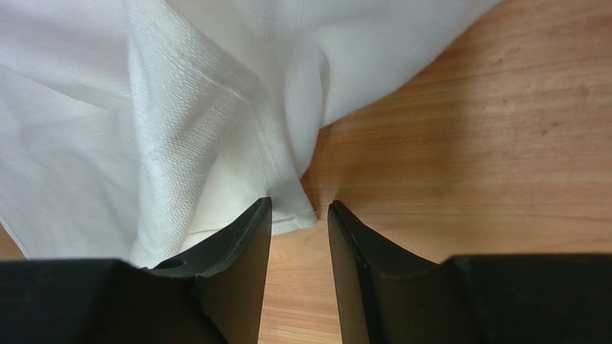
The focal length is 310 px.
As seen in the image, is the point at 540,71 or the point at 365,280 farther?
the point at 540,71

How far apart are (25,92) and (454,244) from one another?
0.281 m

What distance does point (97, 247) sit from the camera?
26.9 cm

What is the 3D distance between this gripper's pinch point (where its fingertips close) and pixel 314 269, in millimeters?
49

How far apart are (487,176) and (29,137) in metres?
0.303

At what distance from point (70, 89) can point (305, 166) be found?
0.505 ft

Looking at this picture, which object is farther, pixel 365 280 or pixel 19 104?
pixel 19 104

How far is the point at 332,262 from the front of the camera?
15.4cm

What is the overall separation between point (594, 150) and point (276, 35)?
0.120 m

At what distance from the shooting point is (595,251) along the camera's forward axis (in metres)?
0.118

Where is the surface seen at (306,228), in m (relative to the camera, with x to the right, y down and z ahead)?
(0.002, 0.031, 0.165)

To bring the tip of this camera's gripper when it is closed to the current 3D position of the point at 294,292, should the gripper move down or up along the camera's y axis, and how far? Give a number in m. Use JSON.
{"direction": "down", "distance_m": 0.059}

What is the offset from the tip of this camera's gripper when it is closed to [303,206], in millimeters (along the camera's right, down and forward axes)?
(1, 1, 6)

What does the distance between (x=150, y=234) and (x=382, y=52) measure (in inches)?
6.86

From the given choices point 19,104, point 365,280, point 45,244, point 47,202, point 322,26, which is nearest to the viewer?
point 365,280

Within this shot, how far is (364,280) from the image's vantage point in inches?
2.71

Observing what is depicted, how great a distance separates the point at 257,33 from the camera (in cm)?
12.8

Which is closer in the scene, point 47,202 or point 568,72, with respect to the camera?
point 568,72

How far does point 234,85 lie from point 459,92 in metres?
0.094

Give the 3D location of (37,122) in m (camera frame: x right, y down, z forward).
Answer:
(-0.191, -0.035, 0.220)

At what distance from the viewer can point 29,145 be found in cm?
23.7

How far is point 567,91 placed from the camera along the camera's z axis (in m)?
0.097

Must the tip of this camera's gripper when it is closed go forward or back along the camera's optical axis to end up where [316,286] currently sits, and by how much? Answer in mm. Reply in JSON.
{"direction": "forward", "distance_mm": 33}

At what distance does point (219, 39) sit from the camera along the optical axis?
13.5 centimetres

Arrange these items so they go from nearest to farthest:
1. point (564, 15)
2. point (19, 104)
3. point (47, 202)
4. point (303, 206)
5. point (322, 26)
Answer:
point (564, 15), point (322, 26), point (303, 206), point (19, 104), point (47, 202)

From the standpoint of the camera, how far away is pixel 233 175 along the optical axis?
0.543 feet

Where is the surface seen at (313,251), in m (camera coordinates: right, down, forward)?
(0.006, 0.044, 0.171)
